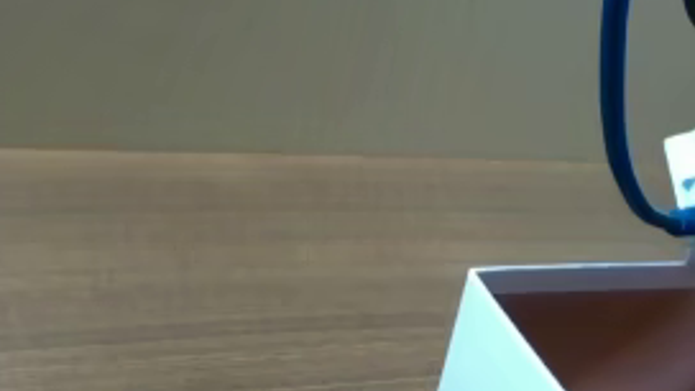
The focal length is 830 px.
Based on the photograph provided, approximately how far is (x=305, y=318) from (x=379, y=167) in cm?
22.0

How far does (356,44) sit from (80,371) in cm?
33.0

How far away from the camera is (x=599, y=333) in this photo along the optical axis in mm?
364

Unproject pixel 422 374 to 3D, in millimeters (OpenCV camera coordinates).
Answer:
(36, 89, 411)

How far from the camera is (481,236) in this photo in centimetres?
55.8

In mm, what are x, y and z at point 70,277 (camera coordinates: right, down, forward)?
(-151, 45, 440)

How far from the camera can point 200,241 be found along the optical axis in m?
0.496

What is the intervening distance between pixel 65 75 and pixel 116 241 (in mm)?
149

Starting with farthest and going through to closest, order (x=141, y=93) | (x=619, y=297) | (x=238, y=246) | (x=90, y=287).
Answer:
(x=141, y=93) → (x=238, y=246) → (x=90, y=287) → (x=619, y=297)

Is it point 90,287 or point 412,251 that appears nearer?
point 90,287

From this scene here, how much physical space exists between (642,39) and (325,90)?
25.5 centimetres

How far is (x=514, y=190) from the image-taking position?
0.633 meters

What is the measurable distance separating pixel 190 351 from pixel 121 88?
24.8cm

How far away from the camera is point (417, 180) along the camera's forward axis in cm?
62.7

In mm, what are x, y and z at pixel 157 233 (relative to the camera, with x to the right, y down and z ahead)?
(-116, 23, 498)

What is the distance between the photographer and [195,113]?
1.970 ft

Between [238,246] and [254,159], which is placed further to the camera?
[254,159]

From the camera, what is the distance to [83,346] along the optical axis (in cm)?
38.9

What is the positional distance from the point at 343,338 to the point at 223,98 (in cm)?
24.2

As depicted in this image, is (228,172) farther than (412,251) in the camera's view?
Yes

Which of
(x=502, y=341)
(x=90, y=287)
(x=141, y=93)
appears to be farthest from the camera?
(x=141, y=93)

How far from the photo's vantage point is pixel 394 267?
502 mm

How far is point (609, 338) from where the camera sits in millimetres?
367
